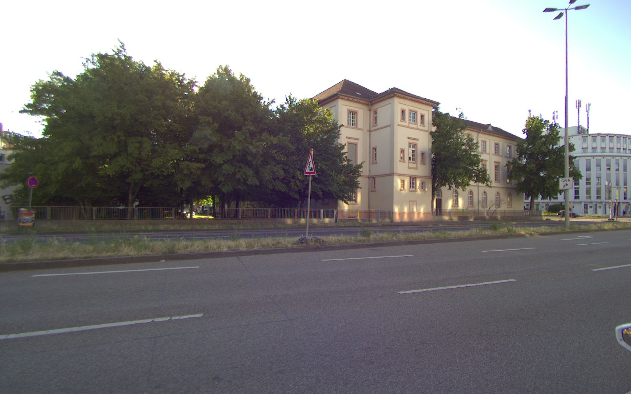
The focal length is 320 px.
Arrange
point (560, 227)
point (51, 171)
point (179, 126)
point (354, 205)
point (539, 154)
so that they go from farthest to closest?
1. point (539, 154)
2. point (354, 205)
3. point (179, 126)
4. point (560, 227)
5. point (51, 171)

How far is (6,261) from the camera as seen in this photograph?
21.6 ft

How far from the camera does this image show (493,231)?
50.7 ft

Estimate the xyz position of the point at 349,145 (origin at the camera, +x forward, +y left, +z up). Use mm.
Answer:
(35341, -3502, 5685)

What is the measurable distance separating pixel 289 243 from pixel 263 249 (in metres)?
0.99

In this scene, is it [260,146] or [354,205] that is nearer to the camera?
[260,146]

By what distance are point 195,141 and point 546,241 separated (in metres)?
21.0

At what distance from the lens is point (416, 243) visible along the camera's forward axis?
11.5 metres

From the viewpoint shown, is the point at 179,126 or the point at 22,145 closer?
the point at 22,145

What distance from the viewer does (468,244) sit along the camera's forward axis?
38.3 ft

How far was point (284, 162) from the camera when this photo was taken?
2529 centimetres

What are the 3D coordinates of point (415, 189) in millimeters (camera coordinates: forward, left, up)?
(34957, -10550, 1000)

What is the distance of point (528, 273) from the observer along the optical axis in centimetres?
703

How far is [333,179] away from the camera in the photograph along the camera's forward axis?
27843 millimetres

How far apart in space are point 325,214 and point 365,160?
24.4 feet

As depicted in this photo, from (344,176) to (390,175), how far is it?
264 inches

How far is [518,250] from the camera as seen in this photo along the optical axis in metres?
10.7

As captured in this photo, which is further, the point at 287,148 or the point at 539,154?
the point at 539,154

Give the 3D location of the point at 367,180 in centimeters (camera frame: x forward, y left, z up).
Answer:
(3607, -551, 206)

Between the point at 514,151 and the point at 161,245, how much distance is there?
56.1 meters

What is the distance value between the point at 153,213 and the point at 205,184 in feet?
32.4

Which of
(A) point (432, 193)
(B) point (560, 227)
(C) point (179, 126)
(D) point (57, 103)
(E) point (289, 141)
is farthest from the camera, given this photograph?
(A) point (432, 193)

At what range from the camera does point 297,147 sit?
26.5 meters
